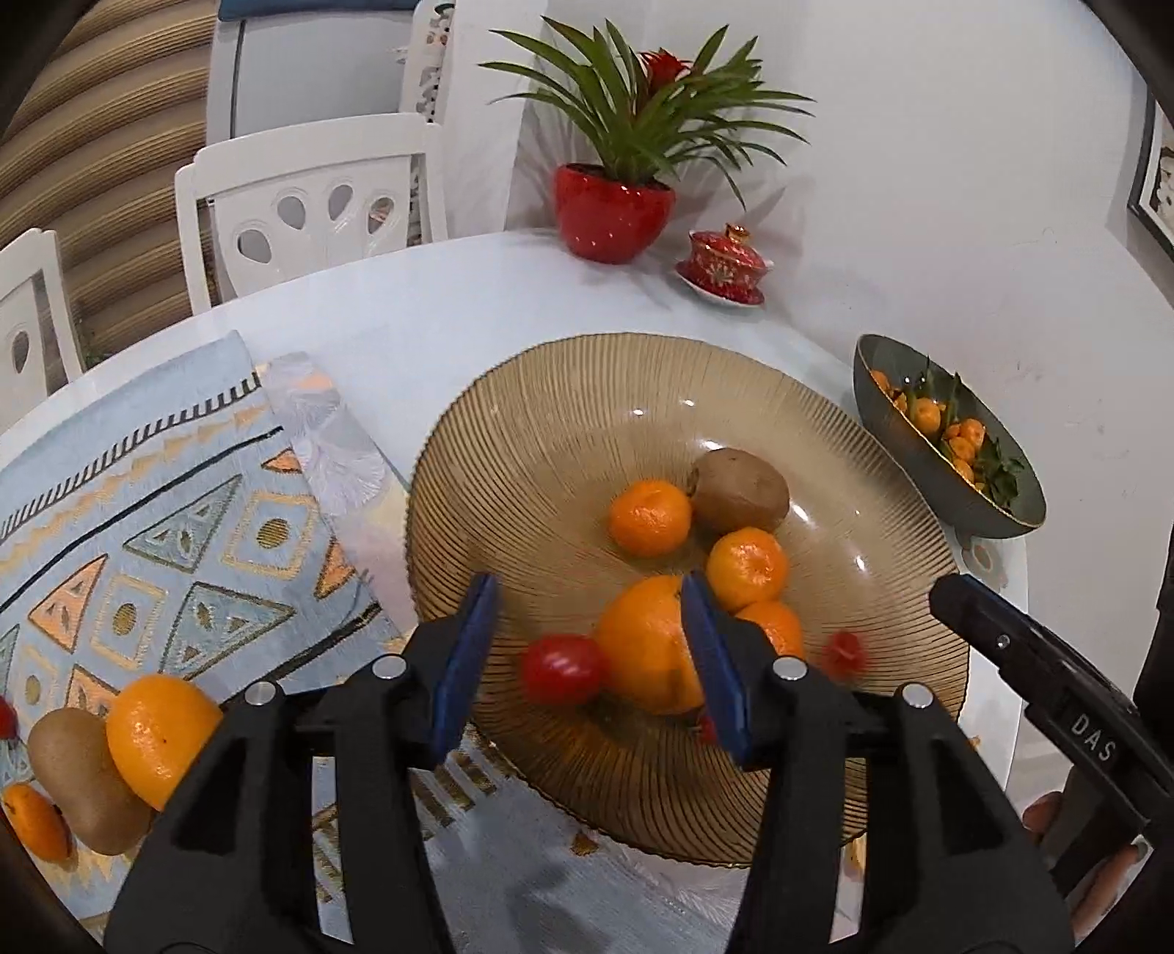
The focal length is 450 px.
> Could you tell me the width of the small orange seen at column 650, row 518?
42mm
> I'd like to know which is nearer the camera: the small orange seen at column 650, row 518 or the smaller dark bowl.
the small orange
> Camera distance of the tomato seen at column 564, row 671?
141mm
